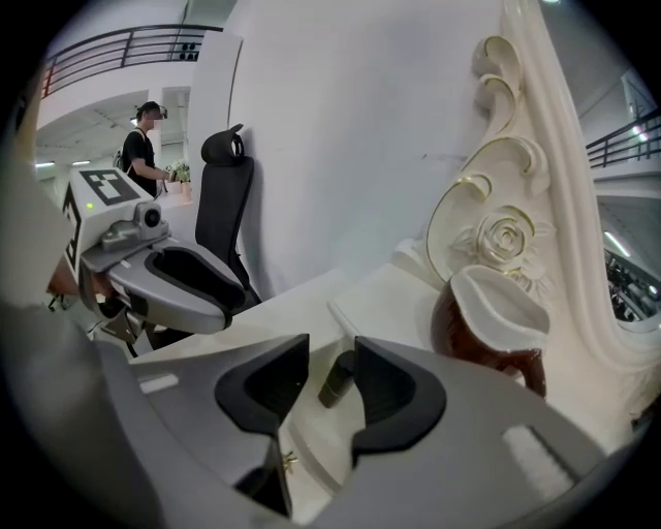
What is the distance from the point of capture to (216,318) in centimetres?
9.5

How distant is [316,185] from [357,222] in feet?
0.467

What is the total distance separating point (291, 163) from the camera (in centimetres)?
37.8

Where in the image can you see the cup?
(496, 320)

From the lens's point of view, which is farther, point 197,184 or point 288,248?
point 197,184

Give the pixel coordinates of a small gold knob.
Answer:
(289,460)

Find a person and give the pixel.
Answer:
[140,145]

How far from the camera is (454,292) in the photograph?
9.4 centimetres

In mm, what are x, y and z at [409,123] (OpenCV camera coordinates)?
(112, -203, 172)

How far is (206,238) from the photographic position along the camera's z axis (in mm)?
682

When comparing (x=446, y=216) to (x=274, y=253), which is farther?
(x=274, y=253)

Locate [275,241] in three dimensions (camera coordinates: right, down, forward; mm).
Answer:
(-222, -75, 568)

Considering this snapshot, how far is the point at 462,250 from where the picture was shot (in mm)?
149

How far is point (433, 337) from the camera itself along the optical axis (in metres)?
0.114

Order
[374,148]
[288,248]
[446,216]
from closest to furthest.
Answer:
1. [446,216]
2. [374,148]
3. [288,248]

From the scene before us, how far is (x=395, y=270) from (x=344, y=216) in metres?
0.156

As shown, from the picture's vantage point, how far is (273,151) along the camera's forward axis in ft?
1.392

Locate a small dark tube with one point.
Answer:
(337, 380)

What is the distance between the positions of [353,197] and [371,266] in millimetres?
135

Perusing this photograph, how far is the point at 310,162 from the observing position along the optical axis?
33.3cm

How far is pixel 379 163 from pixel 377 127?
0.064 m
